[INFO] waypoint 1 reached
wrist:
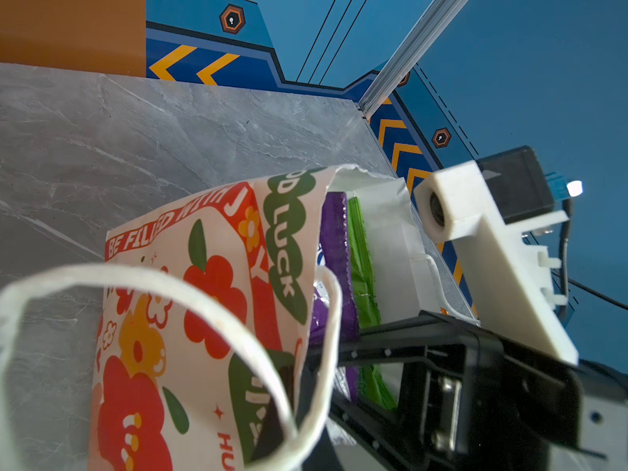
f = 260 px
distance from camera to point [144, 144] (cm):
38.5
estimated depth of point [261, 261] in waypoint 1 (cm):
11.2
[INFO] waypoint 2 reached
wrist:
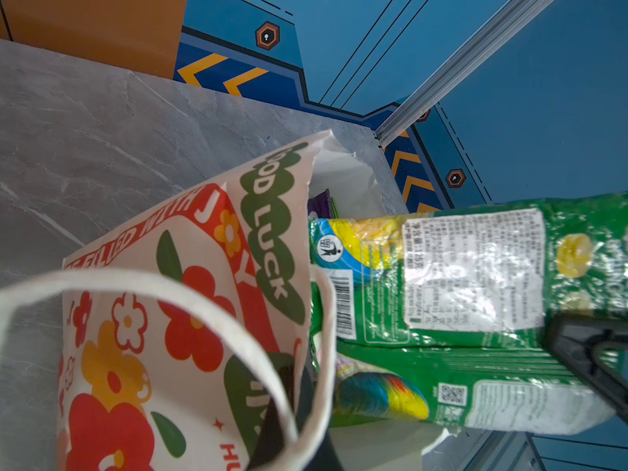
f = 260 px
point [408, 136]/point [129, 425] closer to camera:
point [129, 425]
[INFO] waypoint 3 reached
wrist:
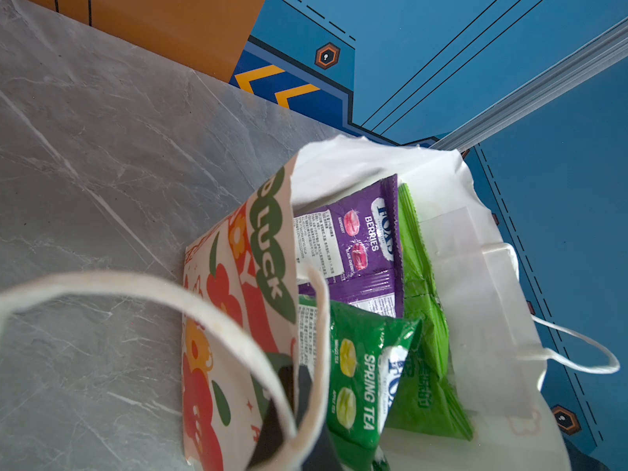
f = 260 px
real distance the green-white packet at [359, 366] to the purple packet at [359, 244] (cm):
9.1
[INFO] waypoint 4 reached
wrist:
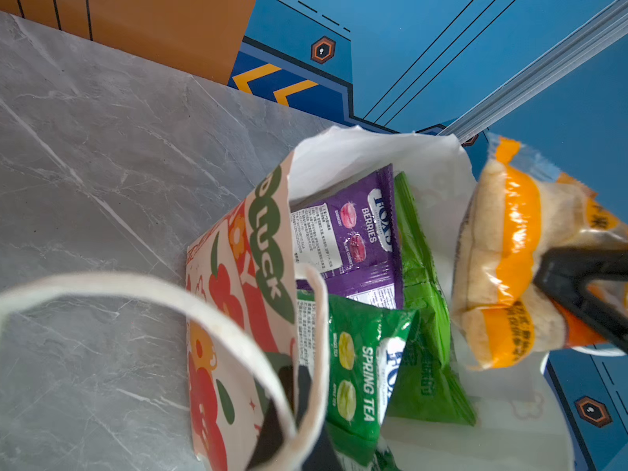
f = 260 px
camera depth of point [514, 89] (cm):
63.1
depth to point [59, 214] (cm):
26.0
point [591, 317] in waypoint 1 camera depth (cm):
54.3
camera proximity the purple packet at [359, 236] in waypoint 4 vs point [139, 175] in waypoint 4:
purple packet at [359, 236] in waypoint 4
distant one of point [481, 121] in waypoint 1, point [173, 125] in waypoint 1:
point [481, 121] in waypoint 1
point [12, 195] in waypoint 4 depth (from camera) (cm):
24.3
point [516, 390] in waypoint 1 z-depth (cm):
11.0
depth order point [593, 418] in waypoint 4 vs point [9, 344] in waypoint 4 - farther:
point [593, 418] in waypoint 4
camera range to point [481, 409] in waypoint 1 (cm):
11.3
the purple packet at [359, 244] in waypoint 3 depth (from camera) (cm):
20.0
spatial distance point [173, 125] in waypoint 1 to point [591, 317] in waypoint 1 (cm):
83.2
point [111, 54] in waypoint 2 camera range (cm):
38.1
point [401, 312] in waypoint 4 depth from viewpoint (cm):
13.4
